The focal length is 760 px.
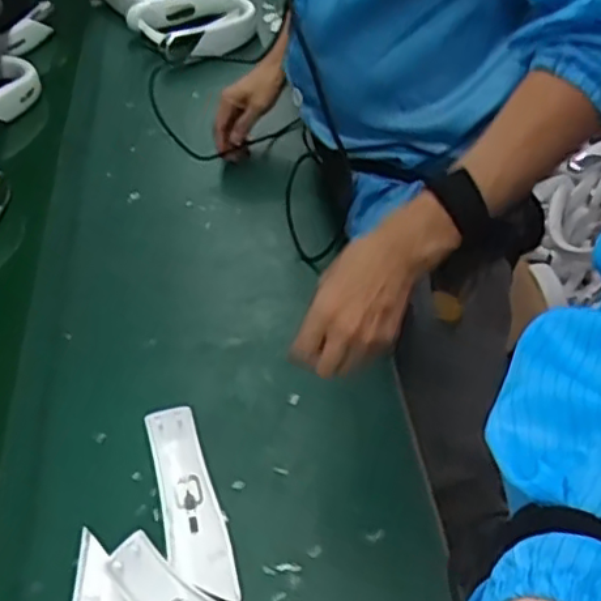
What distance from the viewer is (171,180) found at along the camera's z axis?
3.375 feet

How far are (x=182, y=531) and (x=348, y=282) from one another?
0.255 meters

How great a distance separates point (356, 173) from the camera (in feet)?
2.789

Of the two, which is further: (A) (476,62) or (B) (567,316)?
(A) (476,62)

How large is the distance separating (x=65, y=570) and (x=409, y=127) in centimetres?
52.2

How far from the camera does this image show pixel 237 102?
3.420 ft

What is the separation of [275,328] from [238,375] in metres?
0.077

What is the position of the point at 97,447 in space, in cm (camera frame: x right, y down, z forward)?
(-19.7, 14.2, 72.7)

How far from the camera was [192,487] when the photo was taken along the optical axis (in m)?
0.682

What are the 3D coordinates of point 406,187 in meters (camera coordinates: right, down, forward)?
(0.110, -0.118, 0.805)

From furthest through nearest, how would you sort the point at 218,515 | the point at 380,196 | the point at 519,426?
the point at 380,196
the point at 218,515
the point at 519,426

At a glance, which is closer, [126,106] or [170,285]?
[170,285]

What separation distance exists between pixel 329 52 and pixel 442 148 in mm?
146

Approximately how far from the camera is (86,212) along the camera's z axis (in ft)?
3.373

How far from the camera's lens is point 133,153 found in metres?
1.110

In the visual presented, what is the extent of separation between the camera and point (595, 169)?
2.030m

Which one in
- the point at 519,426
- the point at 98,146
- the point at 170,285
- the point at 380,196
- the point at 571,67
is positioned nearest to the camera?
the point at 519,426

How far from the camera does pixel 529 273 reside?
170.2cm

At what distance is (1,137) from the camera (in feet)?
3.920

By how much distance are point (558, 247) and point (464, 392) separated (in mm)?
1101

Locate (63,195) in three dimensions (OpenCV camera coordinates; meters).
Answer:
(-0.347, -0.154, 1.097)

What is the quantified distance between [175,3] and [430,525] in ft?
3.616

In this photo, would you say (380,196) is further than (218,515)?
Yes
